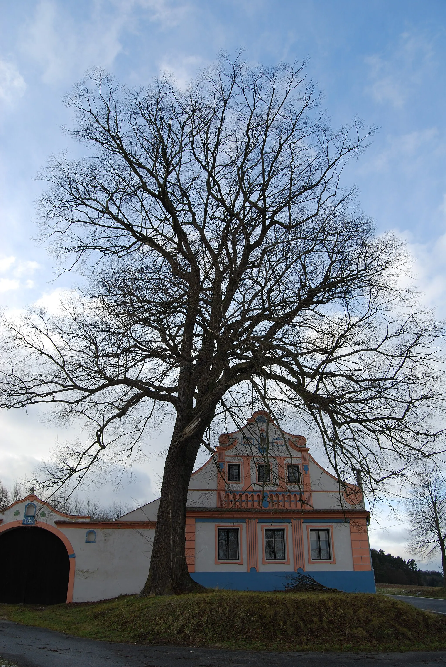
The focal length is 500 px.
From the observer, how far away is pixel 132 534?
62.1ft

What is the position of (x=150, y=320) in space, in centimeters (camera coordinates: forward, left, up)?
(1116, 161, 28)

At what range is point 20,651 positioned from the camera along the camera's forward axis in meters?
8.34

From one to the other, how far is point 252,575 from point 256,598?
9.90 m

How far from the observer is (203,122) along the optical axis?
48.6 feet

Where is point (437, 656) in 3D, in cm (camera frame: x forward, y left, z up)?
(915, -388, -585)

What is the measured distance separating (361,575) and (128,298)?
1611 cm

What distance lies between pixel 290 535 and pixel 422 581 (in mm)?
46461

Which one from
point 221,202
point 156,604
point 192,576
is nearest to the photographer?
point 156,604

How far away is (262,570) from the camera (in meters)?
20.0

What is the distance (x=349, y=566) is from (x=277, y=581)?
10.4 ft

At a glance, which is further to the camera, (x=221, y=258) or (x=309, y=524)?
(x=309, y=524)

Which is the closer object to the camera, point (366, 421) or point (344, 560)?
point (366, 421)

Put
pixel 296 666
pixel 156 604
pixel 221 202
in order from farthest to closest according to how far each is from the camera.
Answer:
pixel 221 202 → pixel 156 604 → pixel 296 666

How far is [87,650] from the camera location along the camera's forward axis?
28.5ft

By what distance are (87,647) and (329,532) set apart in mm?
14158

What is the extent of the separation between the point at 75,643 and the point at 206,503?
11.9 m

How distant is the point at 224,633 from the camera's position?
9.78 m

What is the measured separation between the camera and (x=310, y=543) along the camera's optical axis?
68.3ft

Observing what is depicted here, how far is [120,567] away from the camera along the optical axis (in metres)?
18.4

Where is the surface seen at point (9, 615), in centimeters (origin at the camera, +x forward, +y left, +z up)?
(1402, 593, -782)

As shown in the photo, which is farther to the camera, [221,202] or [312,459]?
[312,459]

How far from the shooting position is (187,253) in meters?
13.9
